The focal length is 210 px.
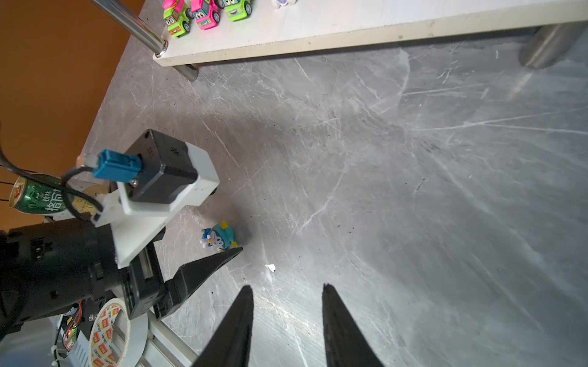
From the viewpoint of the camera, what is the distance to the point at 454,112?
0.197 meters

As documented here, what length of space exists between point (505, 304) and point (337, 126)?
196 millimetres

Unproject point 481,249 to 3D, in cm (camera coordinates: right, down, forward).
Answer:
(14.7, 4.8, 16.8)

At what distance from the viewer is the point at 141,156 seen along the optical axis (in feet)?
0.376

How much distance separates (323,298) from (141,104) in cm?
54.8

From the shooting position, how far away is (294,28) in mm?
215

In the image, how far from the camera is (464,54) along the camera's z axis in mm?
204

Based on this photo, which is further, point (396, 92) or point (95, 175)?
point (396, 92)

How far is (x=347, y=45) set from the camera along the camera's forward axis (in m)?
0.199

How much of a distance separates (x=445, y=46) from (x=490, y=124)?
0.294ft

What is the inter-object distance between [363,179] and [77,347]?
20.39 inches

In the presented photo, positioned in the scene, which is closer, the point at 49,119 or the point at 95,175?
the point at 95,175

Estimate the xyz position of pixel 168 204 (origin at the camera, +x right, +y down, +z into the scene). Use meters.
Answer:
(-0.082, 0.013, 0.132)

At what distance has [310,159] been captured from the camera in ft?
0.808

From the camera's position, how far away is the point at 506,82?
0.186 m

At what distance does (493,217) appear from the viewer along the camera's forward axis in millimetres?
169

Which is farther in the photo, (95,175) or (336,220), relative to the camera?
(336,220)

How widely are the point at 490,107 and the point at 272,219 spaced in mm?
233

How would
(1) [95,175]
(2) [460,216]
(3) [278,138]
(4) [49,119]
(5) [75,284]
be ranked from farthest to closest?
(4) [49,119], (3) [278,138], (2) [460,216], (5) [75,284], (1) [95,175]

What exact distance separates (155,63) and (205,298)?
1.624 feet

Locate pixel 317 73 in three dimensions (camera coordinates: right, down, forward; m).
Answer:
(0.030, -0.135, 0.270)

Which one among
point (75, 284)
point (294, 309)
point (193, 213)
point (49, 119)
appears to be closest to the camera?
point (75, 284)

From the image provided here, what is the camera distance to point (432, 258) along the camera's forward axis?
0.589 ft
